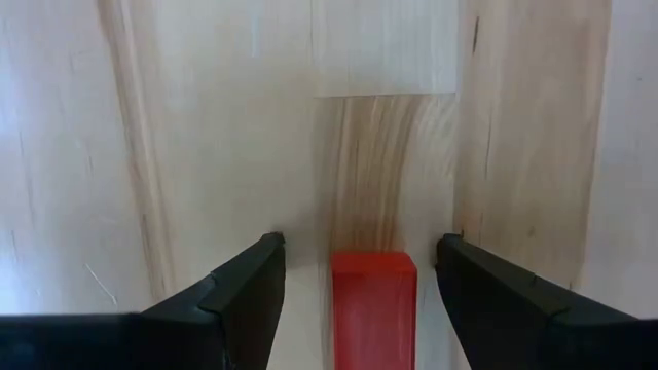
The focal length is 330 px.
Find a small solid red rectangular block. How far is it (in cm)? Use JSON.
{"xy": [375, 276], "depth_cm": 8.3}
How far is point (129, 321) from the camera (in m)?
0.036
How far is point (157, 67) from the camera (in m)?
0.084
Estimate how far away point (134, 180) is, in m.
0.090
